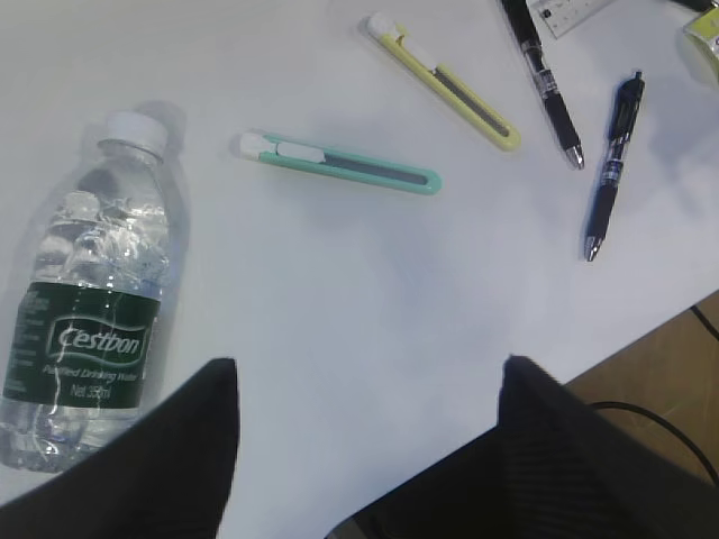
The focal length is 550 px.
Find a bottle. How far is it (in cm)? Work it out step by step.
Pixel: (88, 309)
Edge pixels: (53, 471), (133, 112)
Span in pixels = √((133 - 53)² + (471 - 112)²) = 368 px
True span ≈ 17.7 cm
Depth = focal length × true span / span in pixels = 550 × 17.7 / 368 = 26.5 cm
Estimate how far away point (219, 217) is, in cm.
33.1
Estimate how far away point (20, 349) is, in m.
0.25
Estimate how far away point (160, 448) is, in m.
0.08
